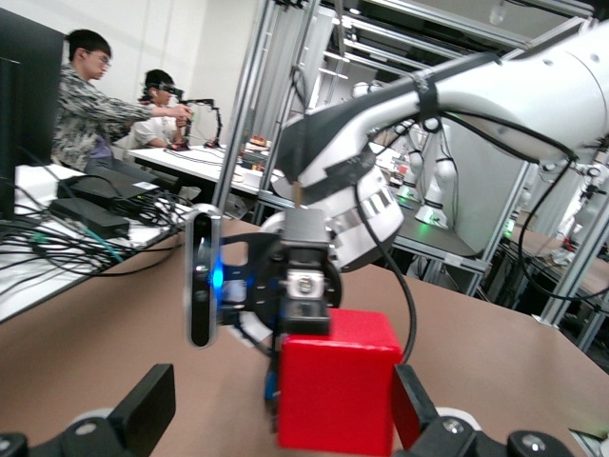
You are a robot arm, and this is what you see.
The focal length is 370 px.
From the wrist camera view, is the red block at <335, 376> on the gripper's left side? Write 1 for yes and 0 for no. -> 0
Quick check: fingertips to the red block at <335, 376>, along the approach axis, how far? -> 41 millimeters
